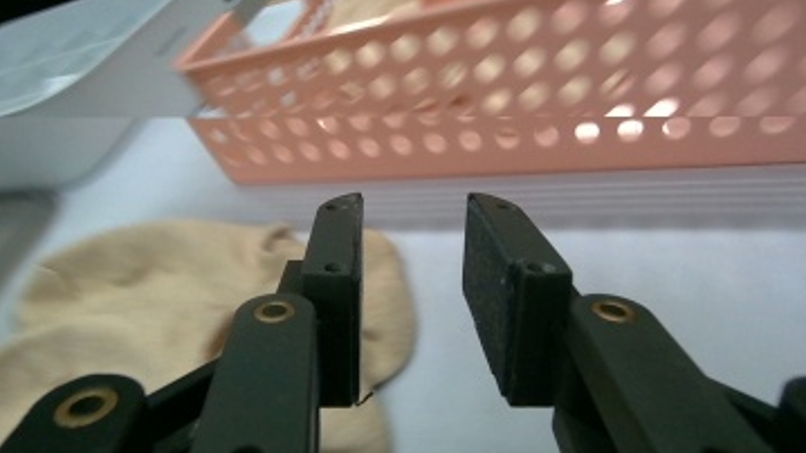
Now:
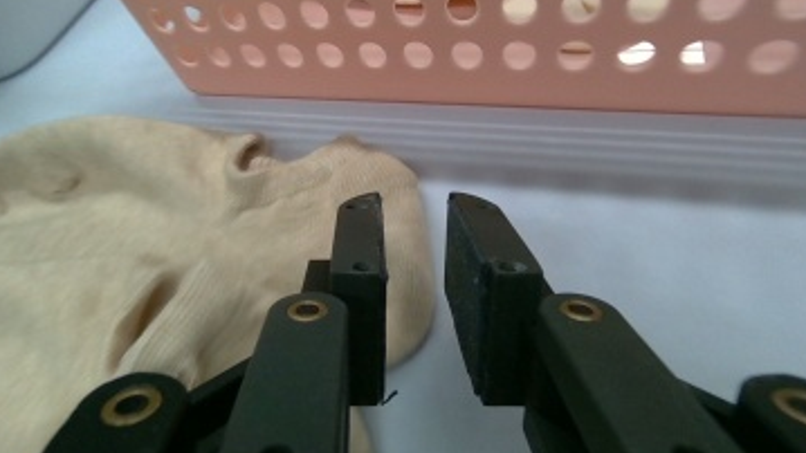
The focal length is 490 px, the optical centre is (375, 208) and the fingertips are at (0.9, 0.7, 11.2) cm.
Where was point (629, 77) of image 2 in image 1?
[617, 143]
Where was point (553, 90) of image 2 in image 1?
[555, 158]
